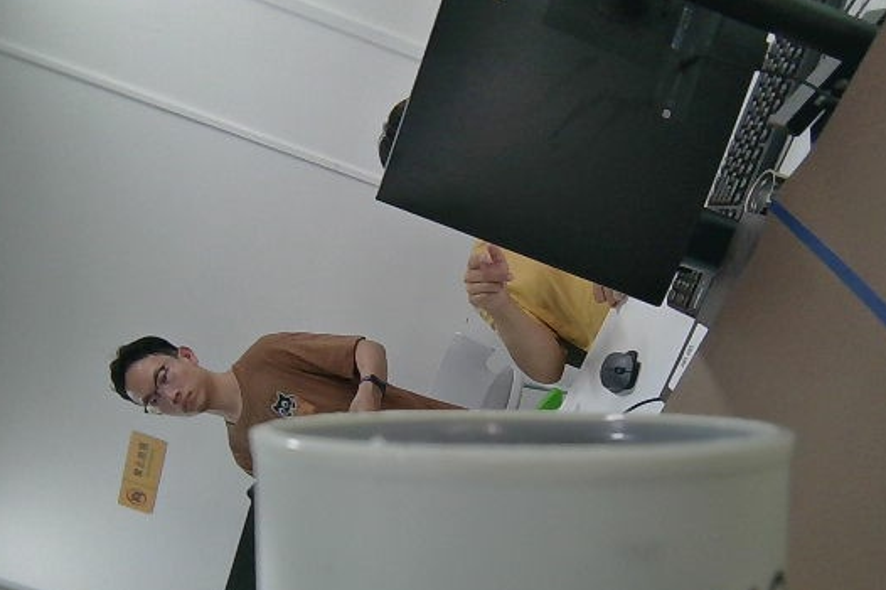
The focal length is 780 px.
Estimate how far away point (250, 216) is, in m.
2.71
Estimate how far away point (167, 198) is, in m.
2.70
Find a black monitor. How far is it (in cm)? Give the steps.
Location: (568, 122)
Endpoints: (423, 59), (715, 169)
Size in pixels = √((715 - 423)² + (169 - 59)²) = 312 px
Real size ≈ 31.1 cm
Distance = focal length × real size / size in pixels = 780 × 31.1 / 312 = 77.8 cm
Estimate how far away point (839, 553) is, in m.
0.47
